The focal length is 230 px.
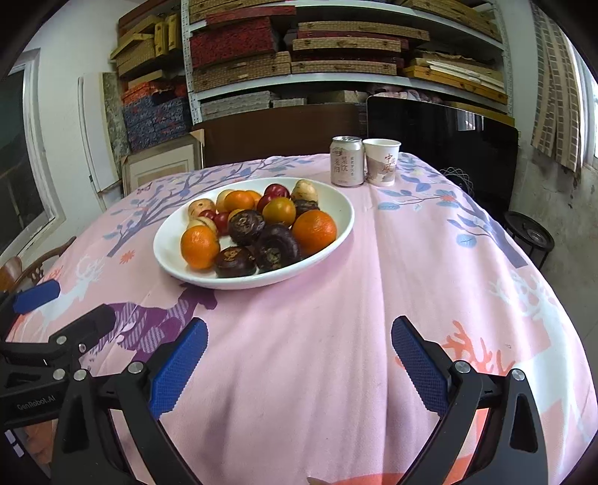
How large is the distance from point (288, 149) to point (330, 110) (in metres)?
0.30

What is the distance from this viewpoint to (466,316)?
6.31 inches

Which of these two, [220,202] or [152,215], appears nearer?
[220,202]

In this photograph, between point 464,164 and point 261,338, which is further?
point 464,164

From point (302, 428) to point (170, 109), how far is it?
159.1 centimetres

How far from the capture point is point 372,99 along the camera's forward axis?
0.84 meters

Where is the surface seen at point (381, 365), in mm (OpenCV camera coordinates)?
(59, 80, 146)

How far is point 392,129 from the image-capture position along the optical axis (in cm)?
90.7

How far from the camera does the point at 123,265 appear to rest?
0.892 feet

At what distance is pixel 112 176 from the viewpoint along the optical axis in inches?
42.82

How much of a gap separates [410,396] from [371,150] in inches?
15.09

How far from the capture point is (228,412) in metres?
0.13

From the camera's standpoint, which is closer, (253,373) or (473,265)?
(253,373)

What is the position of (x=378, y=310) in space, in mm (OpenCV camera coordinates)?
(67, 49, 187)

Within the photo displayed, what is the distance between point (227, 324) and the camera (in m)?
0.19

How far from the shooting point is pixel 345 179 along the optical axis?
1.330ft

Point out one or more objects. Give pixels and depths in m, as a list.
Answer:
- pink-clothed counter (429, 261): 0.221 m

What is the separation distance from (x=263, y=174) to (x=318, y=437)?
1.623 feet
